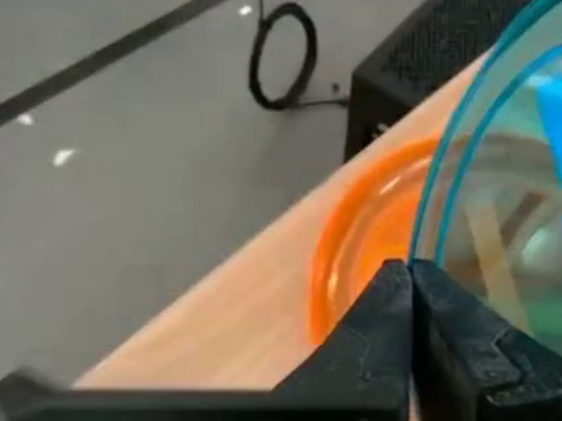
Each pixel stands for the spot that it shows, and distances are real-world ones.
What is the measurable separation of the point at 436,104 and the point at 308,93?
1.335 m

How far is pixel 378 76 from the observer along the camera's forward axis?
48.9 cm

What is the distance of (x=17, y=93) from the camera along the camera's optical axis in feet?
5.257

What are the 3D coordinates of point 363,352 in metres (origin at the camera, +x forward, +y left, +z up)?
(0.067, -0.011, -0.018)

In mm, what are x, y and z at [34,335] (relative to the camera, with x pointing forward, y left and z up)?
(1283, 551, -285)

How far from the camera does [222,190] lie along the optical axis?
142.2 centimetres

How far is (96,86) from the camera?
161.4 cm

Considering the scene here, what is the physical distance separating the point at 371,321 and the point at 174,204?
136.6 centimetres

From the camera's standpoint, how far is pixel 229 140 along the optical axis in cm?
149.7

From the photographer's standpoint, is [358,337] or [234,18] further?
[234,18]

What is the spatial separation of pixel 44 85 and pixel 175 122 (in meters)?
0.417

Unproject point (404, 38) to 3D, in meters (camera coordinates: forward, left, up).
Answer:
(0.512, -0.124, 0.174)

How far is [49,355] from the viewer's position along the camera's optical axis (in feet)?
4.130

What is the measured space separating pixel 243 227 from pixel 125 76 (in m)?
0.626

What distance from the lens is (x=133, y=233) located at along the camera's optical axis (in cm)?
138.2

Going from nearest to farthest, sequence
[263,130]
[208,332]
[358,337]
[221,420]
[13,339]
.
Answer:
[221,420], [358,337], [208,332], [13,339], [263,130]

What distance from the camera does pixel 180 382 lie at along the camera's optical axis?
0.732 feet

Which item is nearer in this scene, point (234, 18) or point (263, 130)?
point (263, 130)

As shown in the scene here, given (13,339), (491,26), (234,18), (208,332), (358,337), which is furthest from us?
(234,18)

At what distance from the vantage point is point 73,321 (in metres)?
1.292

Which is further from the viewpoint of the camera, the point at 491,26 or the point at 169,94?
the point at 169,94

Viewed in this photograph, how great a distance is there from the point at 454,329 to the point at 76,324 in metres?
1.333

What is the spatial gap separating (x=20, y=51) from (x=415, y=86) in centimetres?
152.9
